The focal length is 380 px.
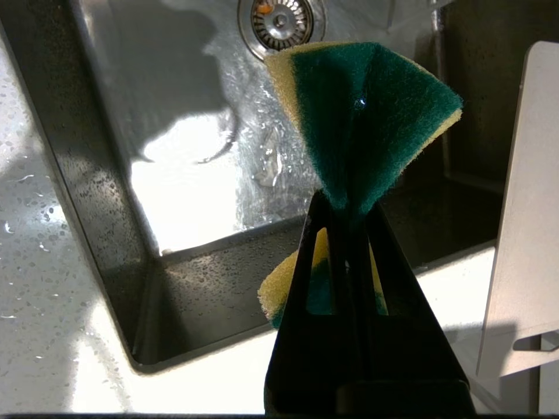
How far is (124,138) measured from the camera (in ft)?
1.530

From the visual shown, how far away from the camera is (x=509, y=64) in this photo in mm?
455

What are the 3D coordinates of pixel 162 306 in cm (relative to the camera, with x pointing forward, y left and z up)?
(40.8, 12.2, -10.2)

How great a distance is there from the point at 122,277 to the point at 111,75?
9.42 inches

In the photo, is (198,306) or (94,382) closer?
(94,382)

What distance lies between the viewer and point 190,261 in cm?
49.8

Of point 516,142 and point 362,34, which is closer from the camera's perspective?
point 516,142

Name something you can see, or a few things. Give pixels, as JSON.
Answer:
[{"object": "folded yellow-and-green sponge", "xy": [362, 110]}]

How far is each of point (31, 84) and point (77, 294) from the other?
0.478ft

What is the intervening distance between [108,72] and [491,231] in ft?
1.557

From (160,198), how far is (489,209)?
0.422 metres

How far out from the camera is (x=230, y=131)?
50.4 centimetres

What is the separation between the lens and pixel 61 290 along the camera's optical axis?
0.275 m

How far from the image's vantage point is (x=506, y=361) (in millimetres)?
430

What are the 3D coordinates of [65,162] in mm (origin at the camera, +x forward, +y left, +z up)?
(291, 156, 35)

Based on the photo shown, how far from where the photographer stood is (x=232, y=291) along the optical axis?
0.412 meters

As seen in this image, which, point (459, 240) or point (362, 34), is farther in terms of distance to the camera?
point (362, 34)

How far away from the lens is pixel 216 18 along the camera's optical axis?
1.542ft
